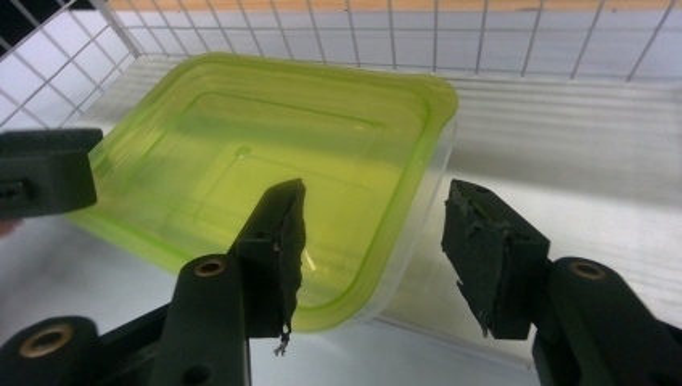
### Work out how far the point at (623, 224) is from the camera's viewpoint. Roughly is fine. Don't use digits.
Fifteen centimetres

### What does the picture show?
A clear plastic container with a translucent green lid sits in front of a gripper's dark jaws, with white wire mesh behind it.

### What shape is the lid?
Rectangular with rounded corners

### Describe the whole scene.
A plastic container with a translucent yellow-green lid rests on a pale surface, with a white wire grid along the back. Two worn, dark gripper jaws reach in from the bottom, and another dark object juts in from the left. A strip of wood-colored surface is visible at the top beyond the grid.

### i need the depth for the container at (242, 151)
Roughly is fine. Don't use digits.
Twenty centimetres

